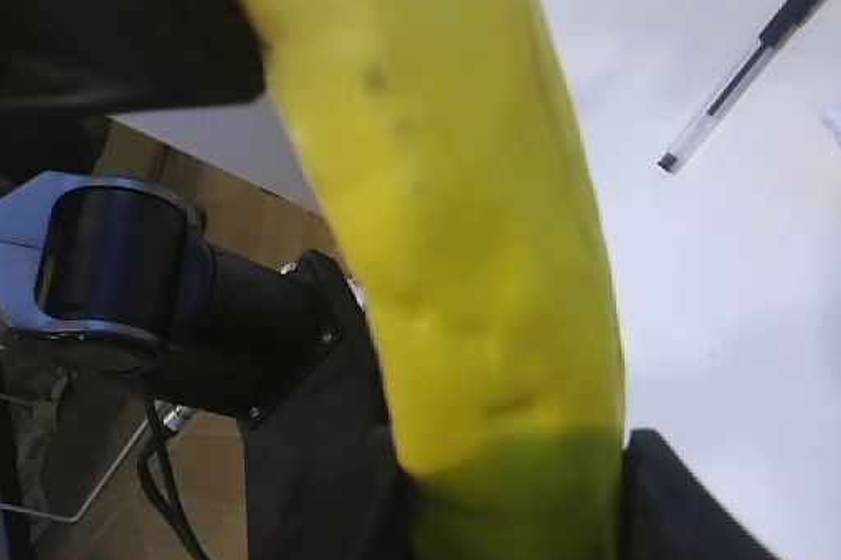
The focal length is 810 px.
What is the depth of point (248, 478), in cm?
53.2
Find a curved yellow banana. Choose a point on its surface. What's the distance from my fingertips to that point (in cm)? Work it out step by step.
Where the fingertips would meet: pixel (509, 452), depth ≈ 12.1 cm
Curved yellow banana: pixel (420, 86), depth ≈ 7.8 cm
Forward = object depth - fingertip depth = 7.8 - 12.1 = -4.3 cm
Right of the fingertips ≈ -0.8 cm
Down from the fingertips ≈ -4.4 cm
Total distance = √(forward² + right² + down²) = √((-4.3)² + (-0.8)² + (-4.4)²) = 6.2 cm
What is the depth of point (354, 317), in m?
0.534
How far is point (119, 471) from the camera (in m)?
2.138
